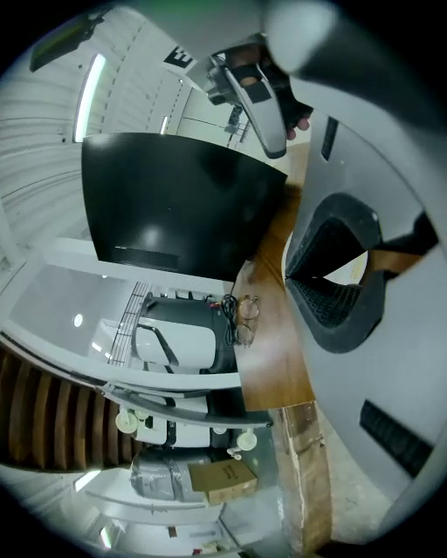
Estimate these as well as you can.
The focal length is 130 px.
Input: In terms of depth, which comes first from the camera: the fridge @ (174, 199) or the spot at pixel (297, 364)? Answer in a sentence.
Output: Between the fridge @ (174, 199) and the spot at pixel (297, 364), the one more in the foreground is the spot at pixel (297, 364).
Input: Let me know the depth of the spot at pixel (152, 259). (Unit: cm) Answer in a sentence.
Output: The camera is separated from the spot at pixel (152, 259) by 35.9 centimeters.
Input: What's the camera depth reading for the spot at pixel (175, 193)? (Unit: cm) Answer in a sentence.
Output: From the viewpoint of this photo, the spot at pixel (175, 193) is 24.6 centimeters away.
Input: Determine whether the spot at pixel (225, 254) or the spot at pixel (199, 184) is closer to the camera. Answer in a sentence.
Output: Of the two, the spot at pixel (225, 254) and the spot at pixel (199, 184), the one nearest the camera is the spot at pixel (199, 184).
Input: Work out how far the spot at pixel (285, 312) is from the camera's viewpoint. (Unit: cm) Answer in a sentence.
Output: The z-distance from the camera to the spot at pixel (285, 312) is 25.2 centimeters.
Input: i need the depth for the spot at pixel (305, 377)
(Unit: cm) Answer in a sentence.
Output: The distance between the lens and the spot at pixel (305, 377) is 17.2 centimeters.
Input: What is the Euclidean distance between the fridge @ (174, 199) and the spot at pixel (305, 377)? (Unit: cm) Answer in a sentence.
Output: As the crow flies, the fridge @ (174, 199) to the spot at pixel (305, 377) is 43.0 centimeters.
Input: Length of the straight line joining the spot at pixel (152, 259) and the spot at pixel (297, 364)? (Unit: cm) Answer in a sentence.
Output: As the crow flies, the spot at pixel (152, 259) to the spot at pixel (297, 364) is 43.7 centimeters.
